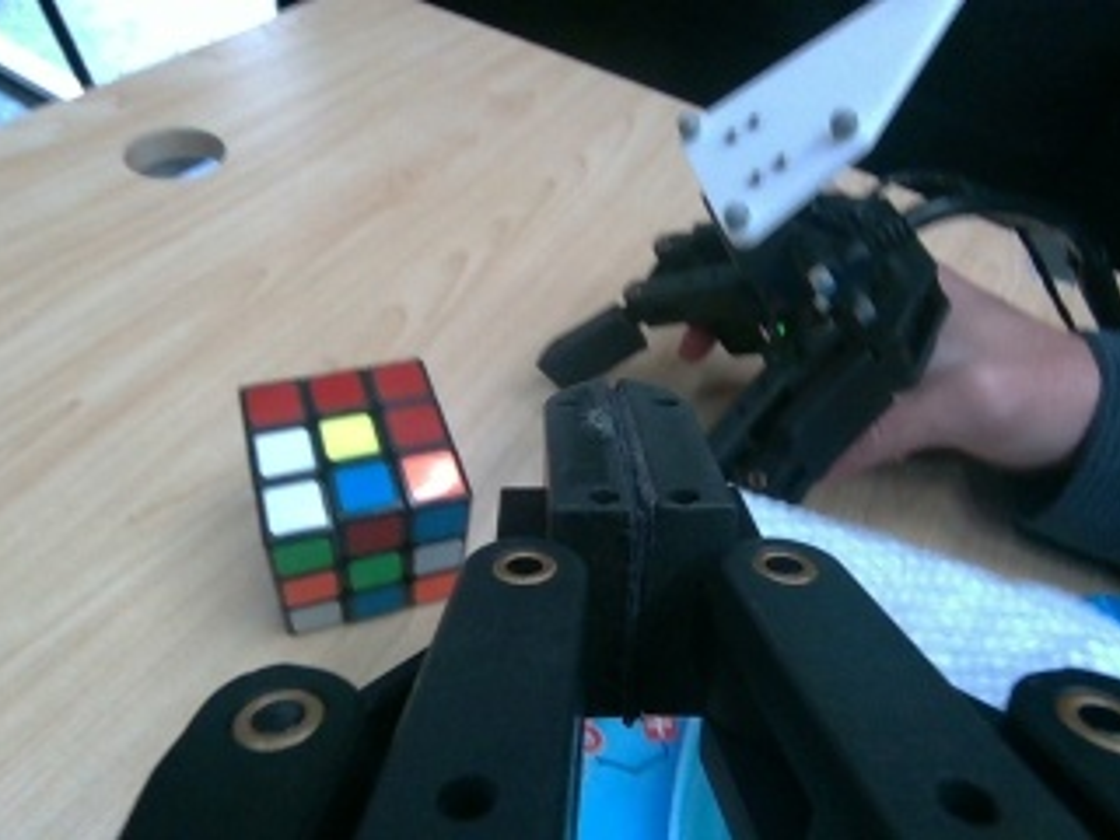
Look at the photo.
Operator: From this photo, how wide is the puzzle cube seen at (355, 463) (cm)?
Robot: 5.5 cm wide.
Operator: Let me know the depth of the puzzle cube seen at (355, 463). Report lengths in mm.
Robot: I'd estimate 211 mm.
